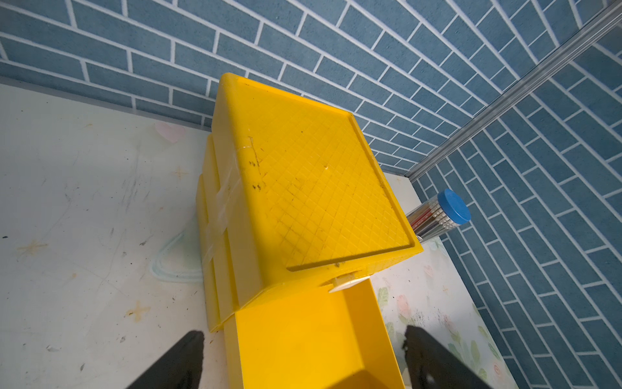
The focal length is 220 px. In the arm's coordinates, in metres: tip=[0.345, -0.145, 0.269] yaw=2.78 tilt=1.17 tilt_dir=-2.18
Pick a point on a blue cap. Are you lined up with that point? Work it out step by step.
Blue cap: at (452, 204)
Spot straight below the gripper: (203, 364)
Offset right in the picture: about 0.337 m
Offset up in the picture: about 0.220 m
Picture right, in the arm's axes = (cos(yaw), sin(yaw)) = (cos(2.78), sin(2.78)) = (-0.935, 0.354)
Picture up, in the arm's axes = (-sin(yaw), cos(yaw)) = (-0.354, -0.935)
Move = offset right * picture right + offset up * picture up = 0.337 * (-0.935, 0.354) + 0.220 * (-0.354, -0.935) = (-0.393, -0.086) m
New position = tip + move = (0.345, -0.145) + (-0.393, -0.086) = (-0.048, -0.231) m
Distance to move = sqrt((-0.393)^2 + (-0.086)^2) = 0.402 m
Lined up (within 0.02 m)? 0.402 >= 0.02, so no
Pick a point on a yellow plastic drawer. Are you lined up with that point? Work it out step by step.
Yellow plastic drawer: at (312, 222)
Spot straight below the gripper: (203, 364)
Offset right in the picture: about 0.030 m
Offset up in the picture: about 0.083 m
Picture right, in the arm's axes = (cos(yaw), sin(yaw)) = (cos(2.78), sin(2.78)) = (-0.935, 0.354)
Picture up, in the arm's axes = (-sin(yaw), cos(yaw)) = (-0.354, -0.935)
Move = offset right * picture right + offset up * picture up = 0.030 * (-0.935, 0.354) + 0.083 * (-0.354, -0.935) = (-0.057, -0.067) m
New position = tip + move = (0.345, -0.145) + (-0.057, -0.067) = (0.288, -0.212) m
Distance to move = sqrt((-0.057)^2 + (-0.067)^2) = 0.088 m
Lined up (within 0.02 m)? 0.088 >= 0.02, so no
